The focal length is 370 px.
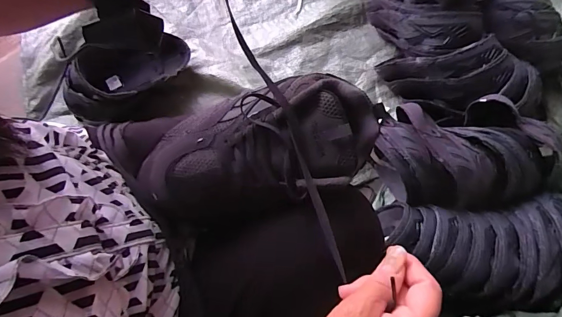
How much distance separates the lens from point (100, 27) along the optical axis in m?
0.330

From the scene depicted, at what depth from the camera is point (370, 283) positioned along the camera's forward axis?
267 millimetres

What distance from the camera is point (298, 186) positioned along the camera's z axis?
0.349m

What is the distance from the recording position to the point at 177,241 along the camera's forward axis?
1.318 ft

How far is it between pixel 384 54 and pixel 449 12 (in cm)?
19.2

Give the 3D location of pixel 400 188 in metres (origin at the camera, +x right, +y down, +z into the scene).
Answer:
(0.256, 0.064, 0.785)

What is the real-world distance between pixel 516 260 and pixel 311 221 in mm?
466

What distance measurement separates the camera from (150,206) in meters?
0.381

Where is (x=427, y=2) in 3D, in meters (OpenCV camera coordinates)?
(0.270, -0.287, 0.675)

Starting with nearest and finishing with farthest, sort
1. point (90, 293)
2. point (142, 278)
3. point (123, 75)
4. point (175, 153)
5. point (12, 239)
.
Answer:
point (12, 239)
point (90, 293)
point (142, 278)
point (175, 153)
point (123, 75)

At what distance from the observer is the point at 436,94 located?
740mm

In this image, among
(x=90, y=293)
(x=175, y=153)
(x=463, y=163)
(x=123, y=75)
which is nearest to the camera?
(x=90, y=293)

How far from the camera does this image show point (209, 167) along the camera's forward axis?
0.357 metres

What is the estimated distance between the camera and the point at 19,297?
8.56 inches

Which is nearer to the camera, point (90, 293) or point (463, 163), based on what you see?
point (90, 293)

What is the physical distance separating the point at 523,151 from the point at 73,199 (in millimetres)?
691

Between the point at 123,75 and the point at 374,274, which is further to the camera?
the point at 123,75

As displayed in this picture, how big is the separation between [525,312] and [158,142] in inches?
27.03

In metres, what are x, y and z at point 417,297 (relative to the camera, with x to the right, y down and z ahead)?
(0.094, 0.096, 0.253)

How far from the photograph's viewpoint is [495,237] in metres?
0.636

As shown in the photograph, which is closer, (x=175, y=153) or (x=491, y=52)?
(x=175, y=153)

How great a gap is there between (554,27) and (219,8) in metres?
0.712

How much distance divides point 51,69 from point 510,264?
101.4cm
